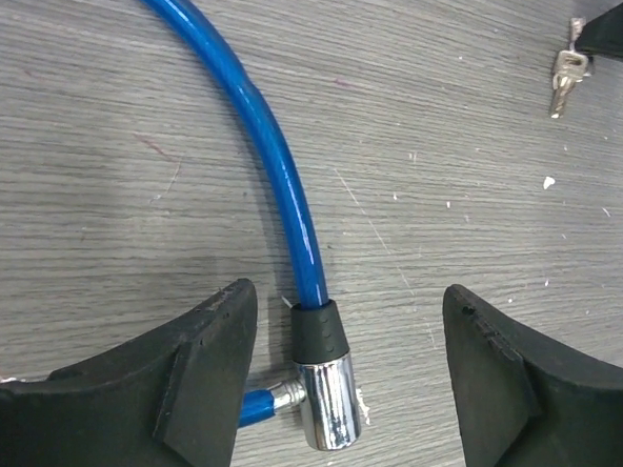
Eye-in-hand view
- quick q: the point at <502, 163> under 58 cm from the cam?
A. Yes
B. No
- A. Yes
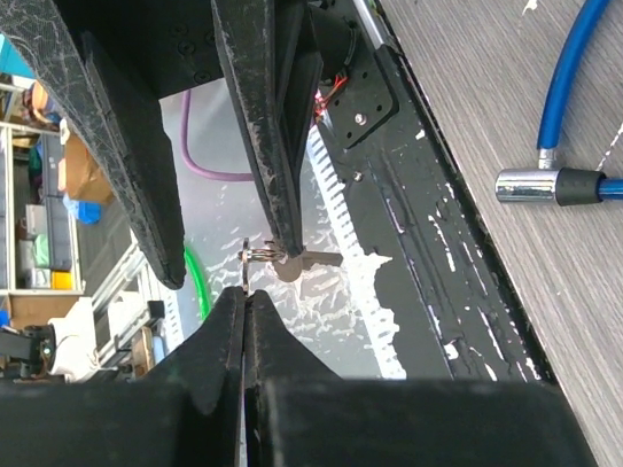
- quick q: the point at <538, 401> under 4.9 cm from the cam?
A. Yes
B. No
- A. Yes
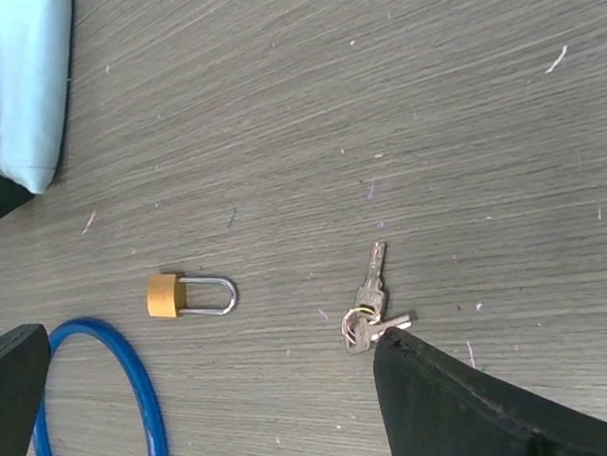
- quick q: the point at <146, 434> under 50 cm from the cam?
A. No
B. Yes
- B. Yes
